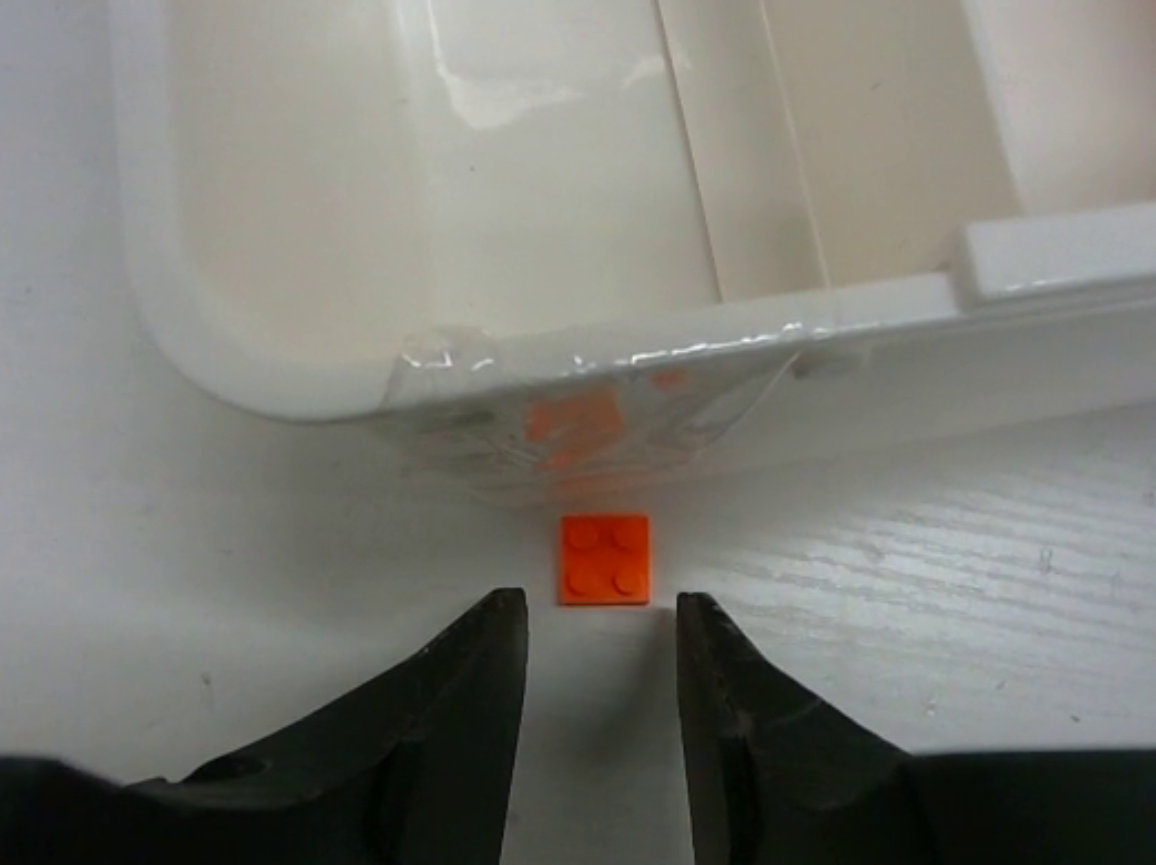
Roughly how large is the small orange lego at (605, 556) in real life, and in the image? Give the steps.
Actual span ≈ 1.6 cm
Edge pixels: (605, 515), (605, 604)
Span in pixels = 604 - 515 = 89 px
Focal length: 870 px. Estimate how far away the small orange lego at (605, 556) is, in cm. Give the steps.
Distance from the camera = focal length * actual span / span in pixels = 870 * 1.6 / 89 = 15.6 cm
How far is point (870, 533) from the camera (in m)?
0.164
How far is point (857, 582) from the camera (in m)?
0.162
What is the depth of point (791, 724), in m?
0.088
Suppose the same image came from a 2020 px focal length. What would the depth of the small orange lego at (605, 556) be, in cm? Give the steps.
Distance from the camera = focal length * actual span / span in pixels = 2020 * 1.6 / 89 = 36.3 cm
